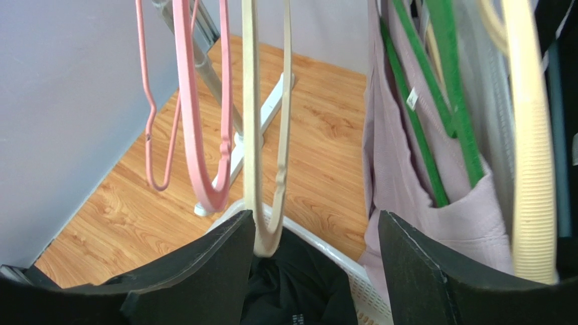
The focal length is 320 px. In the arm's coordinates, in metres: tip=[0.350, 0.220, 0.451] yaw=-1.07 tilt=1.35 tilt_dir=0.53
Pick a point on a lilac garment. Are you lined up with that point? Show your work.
Lilac garment: pixel (464, 224)
Where the gripper would land if lowered straight down: (358, 305)
Error right in the image ≈ 0.073 m
Error up in the image ≈ 0.001 m
Image right, in the arm's axes = (cos(yaw), sin(yaw)) = (cos(-1.07), sin(-1.07)) = (0.480, -0.877)
Image up, in the arm's axes = (-sin(yaw), cos(yaw)) = (0.877, 0.480)
Move = error right * image right + error up * image up = 0.073 * (0.480, -0.877) + 0.001 * (0.877, 0.480) = (0.036, -0.064) m
Target = tip + move = (0.350, 0.220) + (0.036, -0.064) = (0.386, 0.156) m
Distance to move = sqrt(0.036^2 + (-0.064)^2) = 0.073 m
Lined up (within 0.02 m)? 0.073 >= 0.02, so no
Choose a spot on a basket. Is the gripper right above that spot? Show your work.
Basket: pixel (373, 310)
Where the gripper would land if lowered straight down: (358, 305)
Error right in the image ≈ 0.023 m
Error up in the image ≈ -0.008 m
Image right, in the arm's axes = (cos(yaw), sin(yaw)) = (cos(-1.07), sin(-1.07)) = (0.480, -0.877)
Image up, in the arm's axes = (-sin(yaw), cos(yaw)) = (0.877, 0.480)
Move = error right * image right + error up * image up = 0.023 * (0.480, -0.877) + (-0.008) * (0.877, 0.480) = (0.004, -0.024) m
Target = tip + move = (0.350, 0.220) + (0.004, -0.024) = (0.354, 0.196) m
Distance to move = sqrt(0.004^2 + (-0.024)^2) = 0.024 m
Lined up (within 0.02 m)? 0.024 >= 0.02, so no
